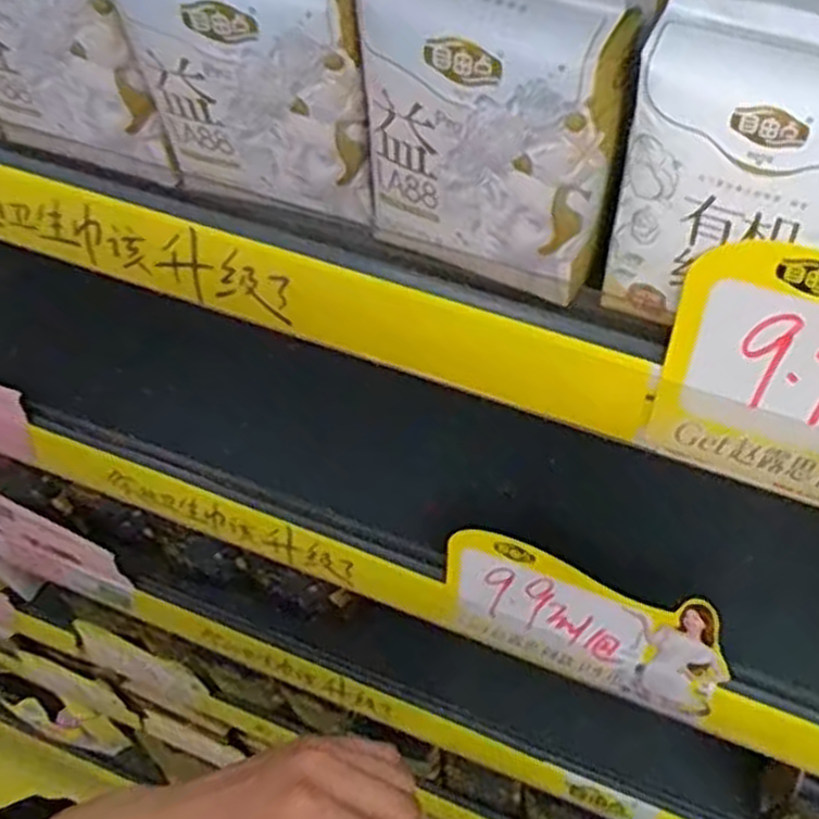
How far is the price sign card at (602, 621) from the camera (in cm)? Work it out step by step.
Endpoints: (448, 572), (729, 674)
Real size: about 17.8 cm
Size in the image = sqrt((729 - 448)^2 + (674 - 572)^2) = 299 px
Focal length: about 860 px
Depth = focal length * real size / size in the image = 860 * 17.8 / 299 = 51.2 cm
